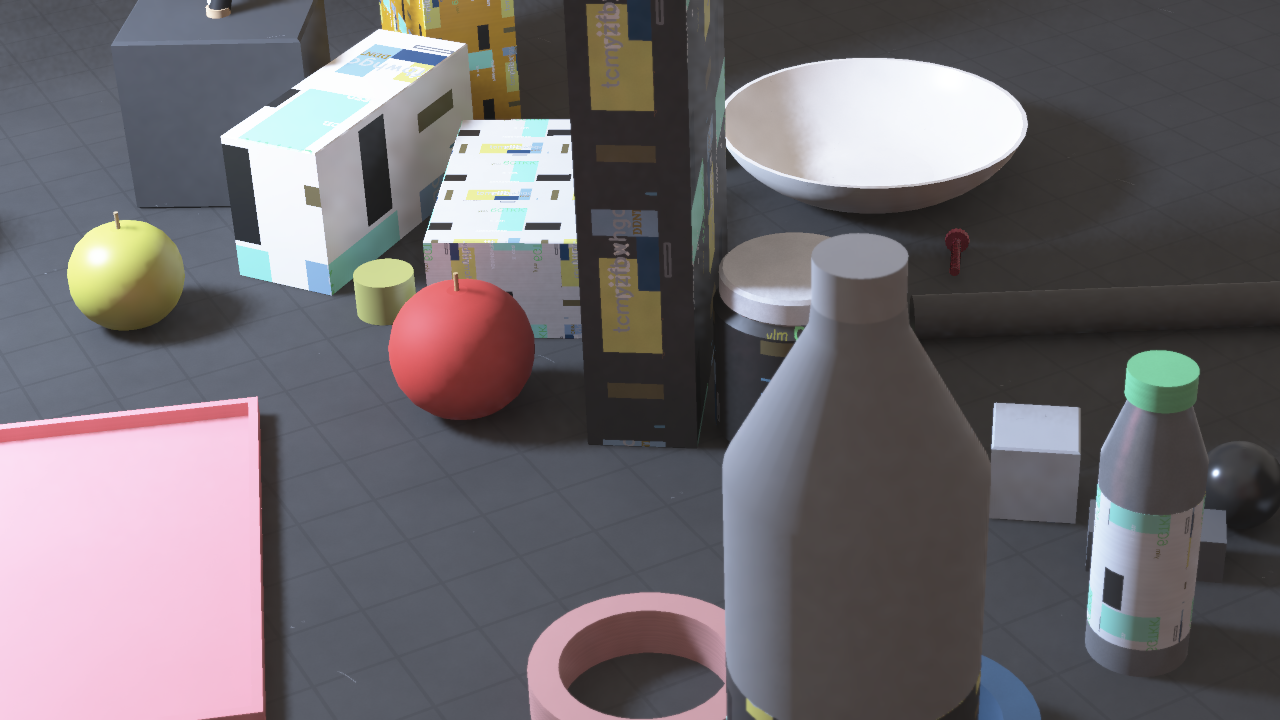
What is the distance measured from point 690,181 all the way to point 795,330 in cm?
9.2

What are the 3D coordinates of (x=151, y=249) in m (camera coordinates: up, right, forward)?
(0.063, -0.277, 1.284)

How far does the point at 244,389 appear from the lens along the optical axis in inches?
49.23

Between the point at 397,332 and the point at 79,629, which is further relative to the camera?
the point at 397,332

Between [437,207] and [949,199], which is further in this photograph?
[949,199]

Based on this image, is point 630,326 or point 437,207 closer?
point 630,326

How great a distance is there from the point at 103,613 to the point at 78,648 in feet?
0.089

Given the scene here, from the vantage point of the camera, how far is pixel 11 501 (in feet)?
3.797

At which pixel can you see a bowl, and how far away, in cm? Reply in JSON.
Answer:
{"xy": [873, 133], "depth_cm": 149.1}

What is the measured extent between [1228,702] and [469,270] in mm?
489

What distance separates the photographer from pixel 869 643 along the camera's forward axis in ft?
2.385

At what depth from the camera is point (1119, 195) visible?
4.644ft

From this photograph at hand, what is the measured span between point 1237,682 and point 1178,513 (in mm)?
93

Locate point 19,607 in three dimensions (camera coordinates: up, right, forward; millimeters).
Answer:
(-118, -295, 1079)

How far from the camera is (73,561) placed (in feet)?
3.642

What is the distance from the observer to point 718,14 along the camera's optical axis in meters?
1.229

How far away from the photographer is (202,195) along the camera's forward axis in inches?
56.62

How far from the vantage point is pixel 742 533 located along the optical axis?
732 millimetres
